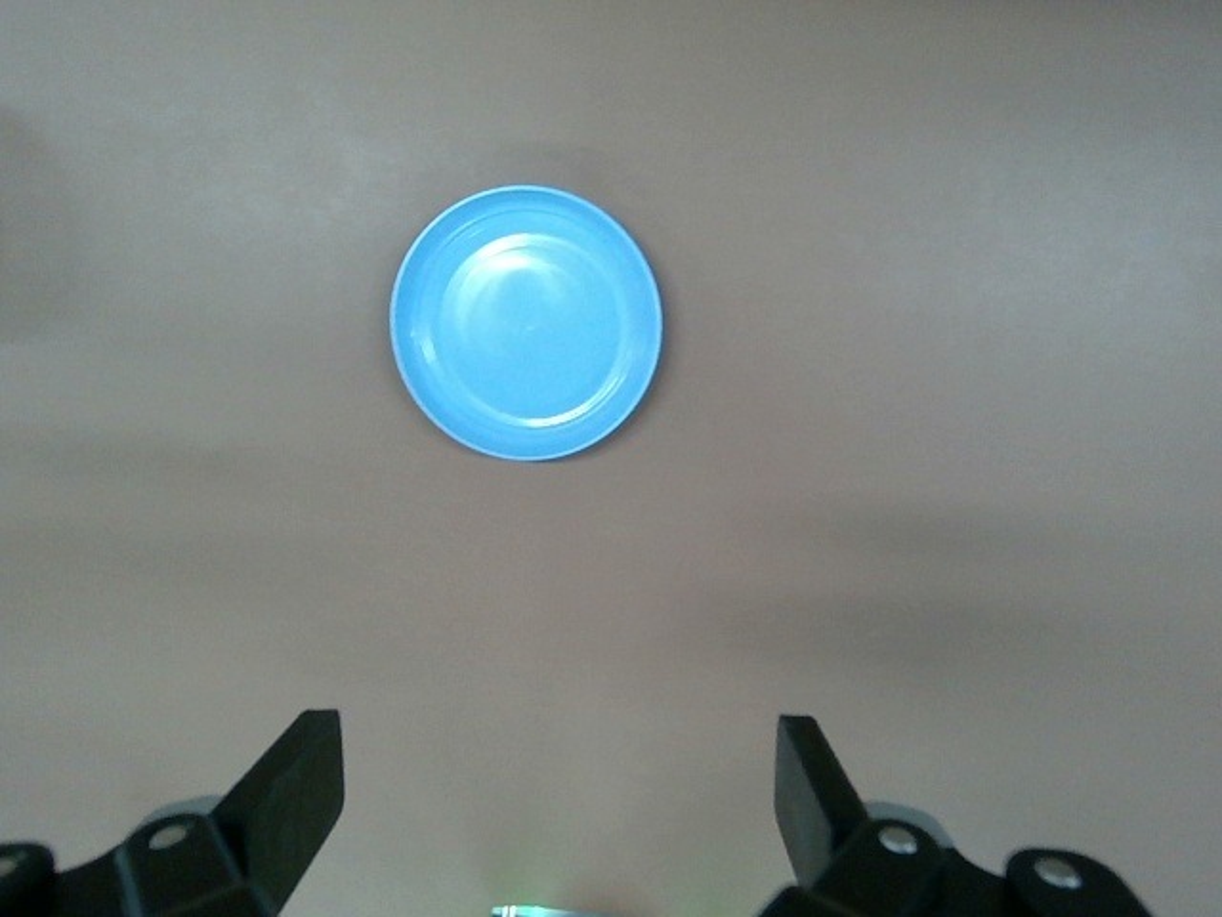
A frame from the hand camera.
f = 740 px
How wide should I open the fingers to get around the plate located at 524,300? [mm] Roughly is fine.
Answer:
203
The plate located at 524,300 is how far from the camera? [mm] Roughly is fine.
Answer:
560
